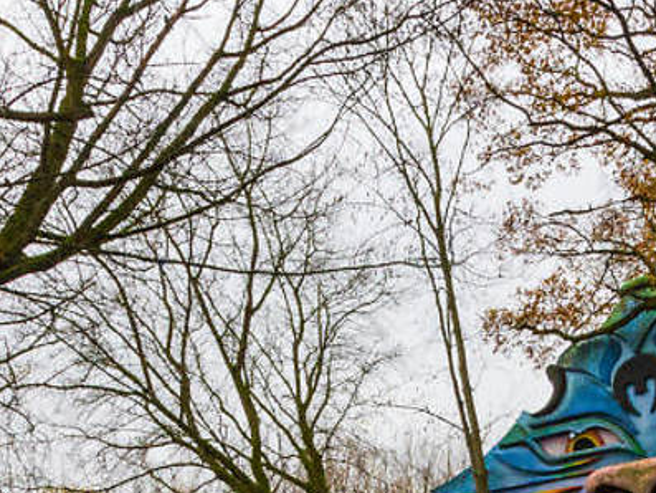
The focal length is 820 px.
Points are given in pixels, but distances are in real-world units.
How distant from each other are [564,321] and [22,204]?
28.4 ft

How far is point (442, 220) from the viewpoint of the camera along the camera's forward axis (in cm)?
1553

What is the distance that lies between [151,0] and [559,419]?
35.4 ft

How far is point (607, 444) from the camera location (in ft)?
44.4

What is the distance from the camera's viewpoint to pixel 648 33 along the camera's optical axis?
1035cm

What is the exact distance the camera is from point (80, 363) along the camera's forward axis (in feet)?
48.2

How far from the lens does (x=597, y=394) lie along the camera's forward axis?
550 inches

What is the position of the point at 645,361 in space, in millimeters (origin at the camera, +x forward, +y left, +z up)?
(13410, -5331, -1929)

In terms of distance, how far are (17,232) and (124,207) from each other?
34.9 inches

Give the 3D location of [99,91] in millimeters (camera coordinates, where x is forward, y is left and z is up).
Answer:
(5125, 1378, 922)

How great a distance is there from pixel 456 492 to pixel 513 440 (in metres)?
1.64

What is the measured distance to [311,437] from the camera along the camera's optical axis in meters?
15.9

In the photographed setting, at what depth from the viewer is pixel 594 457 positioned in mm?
13638

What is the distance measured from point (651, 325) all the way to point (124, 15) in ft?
33.8

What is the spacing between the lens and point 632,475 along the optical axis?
12371 mm

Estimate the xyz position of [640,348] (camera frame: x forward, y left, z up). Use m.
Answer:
(13.60, -5.31, -1.73)

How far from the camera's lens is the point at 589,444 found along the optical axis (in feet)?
45.6
